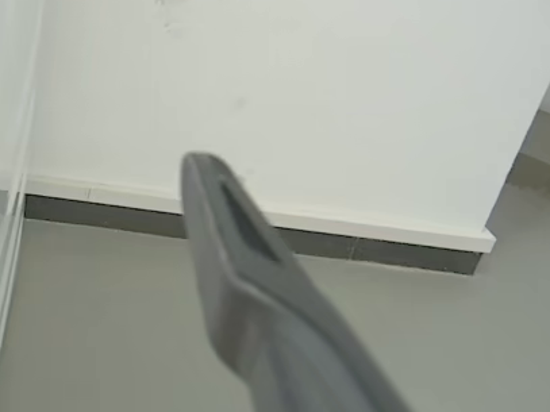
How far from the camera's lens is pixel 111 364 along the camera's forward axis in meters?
0.804

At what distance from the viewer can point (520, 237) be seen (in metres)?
1.318

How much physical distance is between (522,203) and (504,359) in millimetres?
487

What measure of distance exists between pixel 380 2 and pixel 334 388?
0.896 meters

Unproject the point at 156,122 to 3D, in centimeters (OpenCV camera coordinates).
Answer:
(-16.2, -11.9, 95.0)

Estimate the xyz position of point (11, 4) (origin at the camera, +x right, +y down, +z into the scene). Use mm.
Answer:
(-147, -117, 358)

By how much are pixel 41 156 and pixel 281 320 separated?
92.1 cm

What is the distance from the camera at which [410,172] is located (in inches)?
42.07

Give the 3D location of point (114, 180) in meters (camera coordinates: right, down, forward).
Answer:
(-0.232, -0.037, 0.987)

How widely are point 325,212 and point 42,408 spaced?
527 mm

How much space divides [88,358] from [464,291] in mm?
586

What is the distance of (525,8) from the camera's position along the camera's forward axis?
0.969 m

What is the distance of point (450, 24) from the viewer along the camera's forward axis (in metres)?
0.958

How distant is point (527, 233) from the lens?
4.370 feet

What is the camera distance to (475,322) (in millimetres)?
1069

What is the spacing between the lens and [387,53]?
96.1 centimetres

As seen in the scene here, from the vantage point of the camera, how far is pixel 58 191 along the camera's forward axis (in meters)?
0.973
